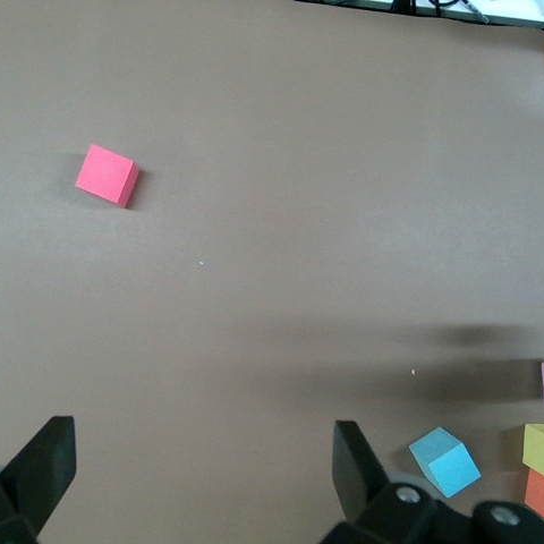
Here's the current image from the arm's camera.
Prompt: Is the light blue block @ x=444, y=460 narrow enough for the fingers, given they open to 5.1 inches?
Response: yes

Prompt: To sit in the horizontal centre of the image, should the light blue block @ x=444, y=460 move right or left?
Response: left

